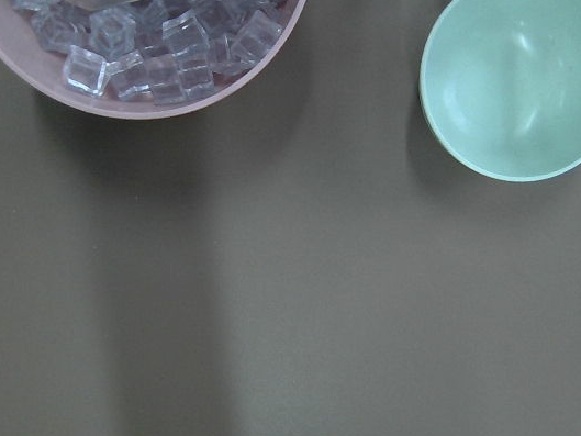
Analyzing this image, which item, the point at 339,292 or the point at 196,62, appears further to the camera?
the point at 339,292

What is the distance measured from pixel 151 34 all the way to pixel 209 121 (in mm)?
78

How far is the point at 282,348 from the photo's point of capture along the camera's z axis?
39.1 cm

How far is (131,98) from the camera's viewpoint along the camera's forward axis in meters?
0.329

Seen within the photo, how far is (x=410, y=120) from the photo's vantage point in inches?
14.91

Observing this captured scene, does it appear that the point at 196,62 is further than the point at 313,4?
No

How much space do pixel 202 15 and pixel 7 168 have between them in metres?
0.190

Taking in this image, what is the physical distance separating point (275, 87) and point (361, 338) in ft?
0.663

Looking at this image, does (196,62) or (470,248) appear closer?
(196,62)

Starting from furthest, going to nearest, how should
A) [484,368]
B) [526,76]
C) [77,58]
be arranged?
[484,368] > [526,76] > [77,58]

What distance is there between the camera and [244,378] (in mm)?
393

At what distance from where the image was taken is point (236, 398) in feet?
1.291

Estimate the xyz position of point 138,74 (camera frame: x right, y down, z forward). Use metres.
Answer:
(-0.096, -0.091, 0.325)

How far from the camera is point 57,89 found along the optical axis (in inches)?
11.74

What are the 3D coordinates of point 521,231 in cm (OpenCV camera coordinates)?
(17.7, 1.0, 38.5)

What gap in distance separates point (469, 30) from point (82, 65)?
0.260 meters

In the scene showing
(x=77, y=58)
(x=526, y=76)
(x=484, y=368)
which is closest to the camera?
(x=77, y=58)

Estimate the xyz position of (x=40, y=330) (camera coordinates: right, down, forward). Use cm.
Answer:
(-18.9, 8.5, 38.9)

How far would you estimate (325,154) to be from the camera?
1.248 feet

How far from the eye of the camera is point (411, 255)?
38.6cm

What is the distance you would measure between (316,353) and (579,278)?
21.2 centimetres

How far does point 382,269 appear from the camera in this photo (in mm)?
387

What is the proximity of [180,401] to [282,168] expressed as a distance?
7.70 inches
